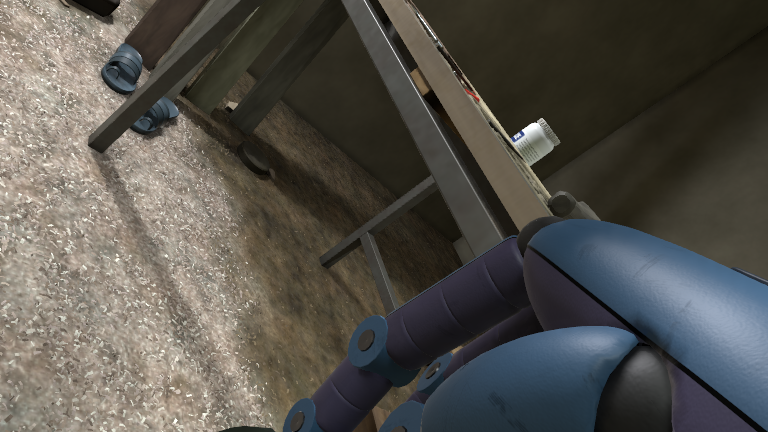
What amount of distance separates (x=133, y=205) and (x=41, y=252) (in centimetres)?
32.9

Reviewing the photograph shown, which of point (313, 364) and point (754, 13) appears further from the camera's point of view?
point (754, 13)

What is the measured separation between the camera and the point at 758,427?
64 millimetres

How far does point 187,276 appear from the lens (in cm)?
141.3

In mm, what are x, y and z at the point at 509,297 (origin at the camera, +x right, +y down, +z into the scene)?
(30, 20, 138)

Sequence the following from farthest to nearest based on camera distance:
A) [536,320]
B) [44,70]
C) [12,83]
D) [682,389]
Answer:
[44,70]
[12,83]
[536,320]
[682,389]

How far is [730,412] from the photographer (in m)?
0.067

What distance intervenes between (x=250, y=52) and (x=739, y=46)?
307.5 centimetres

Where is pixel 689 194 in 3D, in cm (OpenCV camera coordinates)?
(175.4, -12.3, 327.7)

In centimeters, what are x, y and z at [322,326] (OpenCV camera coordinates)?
(-19.6, 35.2, 181.7)

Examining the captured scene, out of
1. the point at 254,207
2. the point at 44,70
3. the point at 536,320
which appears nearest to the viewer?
the point at 536,320

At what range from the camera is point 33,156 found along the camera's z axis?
122.9 centimetres

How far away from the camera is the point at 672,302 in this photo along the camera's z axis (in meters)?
0.085

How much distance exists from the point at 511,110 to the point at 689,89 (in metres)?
1.195

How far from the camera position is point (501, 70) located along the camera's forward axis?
3.116 m

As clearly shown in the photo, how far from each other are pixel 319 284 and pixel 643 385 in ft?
6.325

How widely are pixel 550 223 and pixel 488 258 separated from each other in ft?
0.057

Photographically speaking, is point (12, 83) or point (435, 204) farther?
point (435, 204)

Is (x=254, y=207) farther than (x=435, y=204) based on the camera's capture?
No

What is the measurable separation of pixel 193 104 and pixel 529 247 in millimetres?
2057

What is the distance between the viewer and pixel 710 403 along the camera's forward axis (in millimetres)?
70

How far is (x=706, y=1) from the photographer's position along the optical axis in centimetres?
318.2

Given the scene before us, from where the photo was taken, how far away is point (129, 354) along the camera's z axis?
1.120 meters
